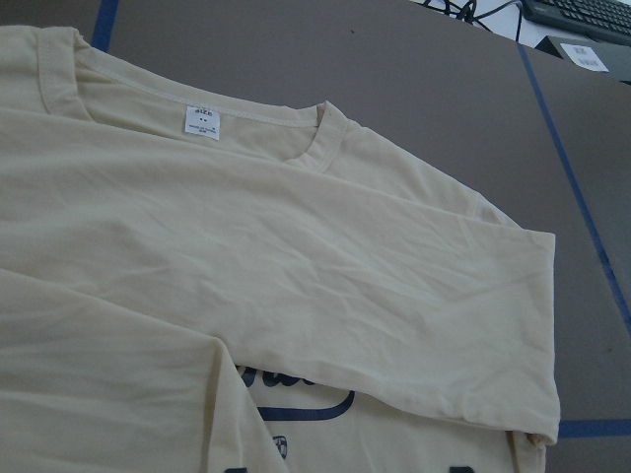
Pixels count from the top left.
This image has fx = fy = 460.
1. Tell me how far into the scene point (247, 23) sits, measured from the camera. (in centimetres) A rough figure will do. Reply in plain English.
The distance between the lens and point (247, 23) is 35 centimetres.
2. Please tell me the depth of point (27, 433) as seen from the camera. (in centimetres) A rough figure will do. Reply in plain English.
Point (27, 433) sits 17 centimetres from the camera.
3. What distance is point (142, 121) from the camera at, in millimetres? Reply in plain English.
The camera sees point (142, 121) at a depth of 267 millimetres.
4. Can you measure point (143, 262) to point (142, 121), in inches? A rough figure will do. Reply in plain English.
A string stretched from point (143, 262) to point (142, 121) would measure 4 inches.
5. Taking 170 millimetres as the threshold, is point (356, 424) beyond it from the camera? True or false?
true
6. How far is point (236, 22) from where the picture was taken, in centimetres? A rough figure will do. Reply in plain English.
From the viewpoint of this photo, point (236, 22) is 34 centimetres away.
